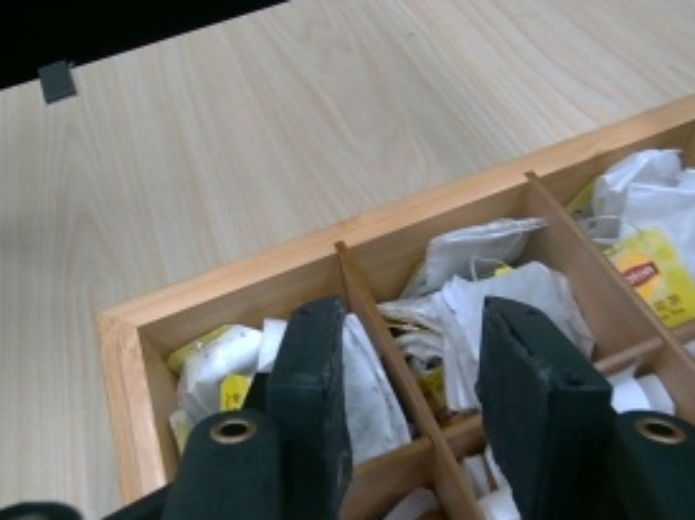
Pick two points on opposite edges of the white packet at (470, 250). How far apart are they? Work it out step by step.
True size ≈ 4.6 cm
Edge pixels: (416, 271), (544, 223)
Apparent size = √((544 - 416)² + (271 - 223)²) = 137 px
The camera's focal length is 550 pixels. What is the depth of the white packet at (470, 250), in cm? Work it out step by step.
Distance = focal length × true size / apparent size = 550 × 4.6 / 137 = 18.5 cm
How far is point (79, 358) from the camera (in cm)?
25.4
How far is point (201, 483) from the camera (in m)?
0.060
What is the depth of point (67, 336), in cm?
26.2
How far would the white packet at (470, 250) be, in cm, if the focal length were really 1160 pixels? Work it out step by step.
Distance = focal length × true size / apparent size = 1160 × 4.6 / 137 = 38.9 cm
